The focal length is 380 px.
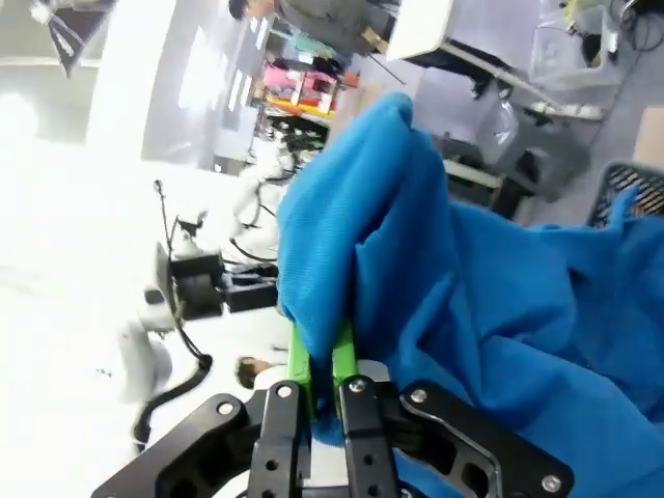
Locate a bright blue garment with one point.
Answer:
(489, 310)

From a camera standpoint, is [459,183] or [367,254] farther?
[459,183]

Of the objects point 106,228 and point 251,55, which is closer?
point 106,228

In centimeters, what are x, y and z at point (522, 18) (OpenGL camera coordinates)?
(124.7, 157.4, -189.2)

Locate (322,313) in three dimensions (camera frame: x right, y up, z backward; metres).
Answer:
(-0.003, -0.018, -0.126)

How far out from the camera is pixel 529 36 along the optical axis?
182.1 centimetres

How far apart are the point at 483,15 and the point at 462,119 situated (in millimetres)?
968

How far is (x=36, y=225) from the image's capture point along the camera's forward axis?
1.682 meters

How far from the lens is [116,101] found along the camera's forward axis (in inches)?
83.48

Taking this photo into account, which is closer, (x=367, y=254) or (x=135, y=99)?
(x=367, y=254)

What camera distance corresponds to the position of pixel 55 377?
1.147 meters

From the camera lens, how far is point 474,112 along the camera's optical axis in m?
2.275

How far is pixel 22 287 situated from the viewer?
1.410m

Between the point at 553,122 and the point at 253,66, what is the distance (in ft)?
8.543

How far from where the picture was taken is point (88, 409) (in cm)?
109.4

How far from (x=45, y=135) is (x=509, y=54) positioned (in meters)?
3.323

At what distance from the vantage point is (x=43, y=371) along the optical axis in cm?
114.2

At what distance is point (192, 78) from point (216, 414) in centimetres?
294.9
